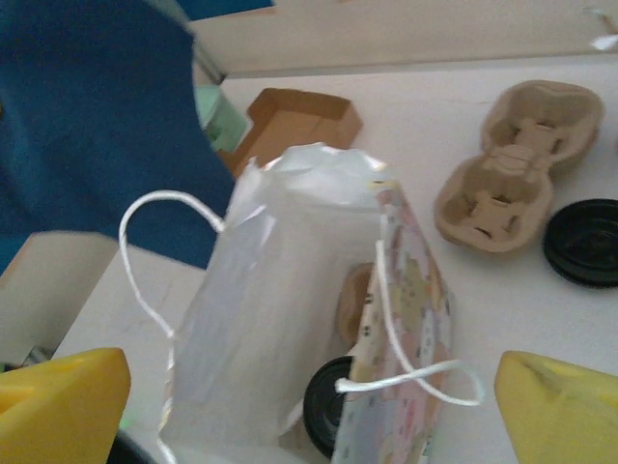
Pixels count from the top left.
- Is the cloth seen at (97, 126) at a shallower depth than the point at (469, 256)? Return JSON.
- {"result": true}
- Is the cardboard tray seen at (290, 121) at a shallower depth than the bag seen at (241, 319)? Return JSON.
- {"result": false}
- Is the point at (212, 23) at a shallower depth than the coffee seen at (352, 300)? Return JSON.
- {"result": false}
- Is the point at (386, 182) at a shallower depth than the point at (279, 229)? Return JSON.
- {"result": true}
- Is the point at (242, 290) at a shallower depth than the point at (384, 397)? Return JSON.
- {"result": false}
